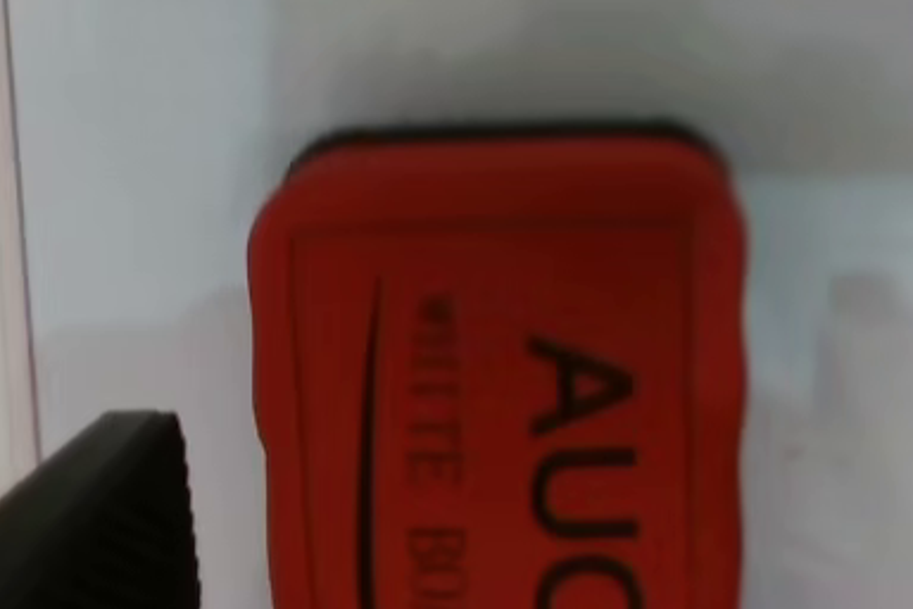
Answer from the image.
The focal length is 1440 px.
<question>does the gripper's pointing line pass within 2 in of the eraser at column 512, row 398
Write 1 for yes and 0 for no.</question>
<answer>1</answer>
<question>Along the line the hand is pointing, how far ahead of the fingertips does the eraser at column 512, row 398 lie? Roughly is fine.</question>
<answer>0.03 m</answer>
